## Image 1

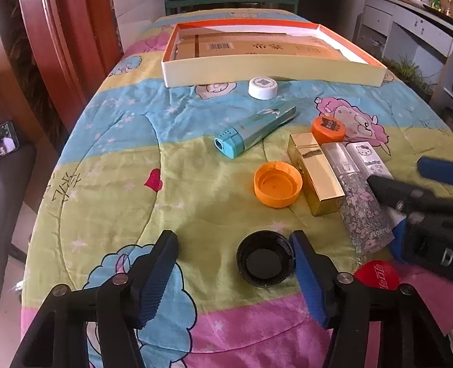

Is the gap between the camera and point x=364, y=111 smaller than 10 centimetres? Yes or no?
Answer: No
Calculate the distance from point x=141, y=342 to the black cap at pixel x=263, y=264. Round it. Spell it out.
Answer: Eight centimetres
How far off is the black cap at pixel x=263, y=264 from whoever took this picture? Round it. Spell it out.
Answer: Eleven centimetres
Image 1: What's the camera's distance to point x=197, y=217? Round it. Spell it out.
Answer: Thirteen centimetres
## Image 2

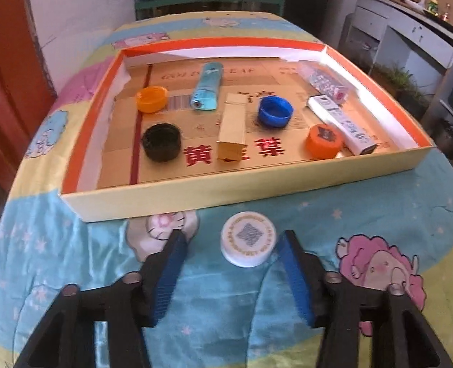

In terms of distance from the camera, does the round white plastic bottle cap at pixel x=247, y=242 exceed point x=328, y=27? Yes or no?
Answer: No
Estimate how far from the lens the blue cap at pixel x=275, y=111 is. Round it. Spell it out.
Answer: Nineteen centimetres
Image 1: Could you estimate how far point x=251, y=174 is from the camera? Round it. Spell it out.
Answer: Fifteen centimetres
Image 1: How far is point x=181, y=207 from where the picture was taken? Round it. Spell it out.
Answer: Fourteen centimetres
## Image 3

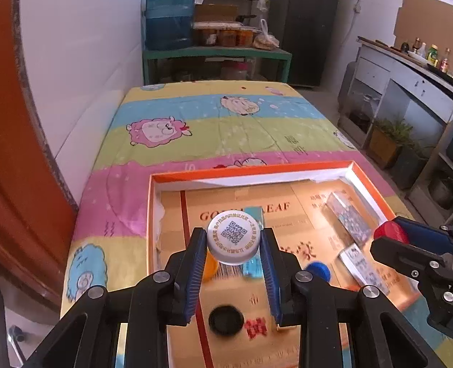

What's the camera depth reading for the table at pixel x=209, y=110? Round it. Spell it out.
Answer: Forty-six centimetres
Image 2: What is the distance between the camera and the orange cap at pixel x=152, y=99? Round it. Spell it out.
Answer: Eighteen centimetres
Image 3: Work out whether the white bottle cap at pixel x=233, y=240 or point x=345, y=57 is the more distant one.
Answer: Point x=345, y=57
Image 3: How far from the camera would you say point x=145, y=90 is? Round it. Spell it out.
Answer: Fifty-five centimetres
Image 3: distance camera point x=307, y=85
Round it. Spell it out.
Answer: Two hundred twenty centimetres
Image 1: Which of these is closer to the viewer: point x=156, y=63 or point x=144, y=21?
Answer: Point x=156, y=63
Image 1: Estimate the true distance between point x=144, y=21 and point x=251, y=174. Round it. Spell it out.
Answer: Sixty-four centimetres
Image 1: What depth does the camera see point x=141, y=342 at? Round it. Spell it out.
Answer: Nine centimetres
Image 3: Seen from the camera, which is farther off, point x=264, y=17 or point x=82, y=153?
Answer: Point x=264, y=17
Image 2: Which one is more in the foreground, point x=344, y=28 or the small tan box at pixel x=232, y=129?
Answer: The small tan box at pixel x=232, y=129
